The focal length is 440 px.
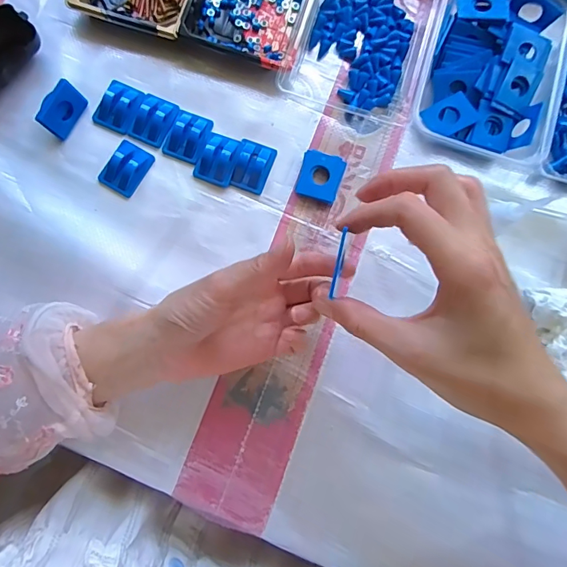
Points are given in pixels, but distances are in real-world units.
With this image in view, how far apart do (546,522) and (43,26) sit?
0.594m

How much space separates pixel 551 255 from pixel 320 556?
1.016 ft

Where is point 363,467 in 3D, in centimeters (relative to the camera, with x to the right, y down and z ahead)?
(5.9, 14.1, 37.9)

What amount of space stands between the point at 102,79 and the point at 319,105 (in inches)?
7.97

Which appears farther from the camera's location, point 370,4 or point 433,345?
point 370,4

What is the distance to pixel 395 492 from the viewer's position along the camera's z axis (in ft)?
1.258

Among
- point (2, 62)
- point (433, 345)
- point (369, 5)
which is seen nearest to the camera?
point (433, 345)

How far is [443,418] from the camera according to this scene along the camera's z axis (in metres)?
0.383

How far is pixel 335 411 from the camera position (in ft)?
1.236

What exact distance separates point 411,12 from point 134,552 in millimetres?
521

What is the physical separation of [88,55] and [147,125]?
9.6 cm

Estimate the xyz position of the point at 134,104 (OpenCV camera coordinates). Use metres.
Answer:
(-0.134, -0.161, 0.368)

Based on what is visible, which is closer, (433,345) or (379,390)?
(433,345)

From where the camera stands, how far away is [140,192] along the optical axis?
14.75 inches

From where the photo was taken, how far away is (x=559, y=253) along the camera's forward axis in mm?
411

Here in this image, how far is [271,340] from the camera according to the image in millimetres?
340

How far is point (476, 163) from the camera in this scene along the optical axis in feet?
1.353

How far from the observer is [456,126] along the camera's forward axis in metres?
0.399

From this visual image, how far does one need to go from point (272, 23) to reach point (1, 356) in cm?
36.7

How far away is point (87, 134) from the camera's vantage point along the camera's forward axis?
370 mm

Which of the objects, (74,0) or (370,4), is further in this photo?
(370,4)

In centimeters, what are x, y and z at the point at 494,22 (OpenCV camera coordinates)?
(18.5, -23.6, 39.8)

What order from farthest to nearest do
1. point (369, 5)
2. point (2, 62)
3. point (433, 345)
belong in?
point (369, 5) > point (2, 62) > point (433, 345)
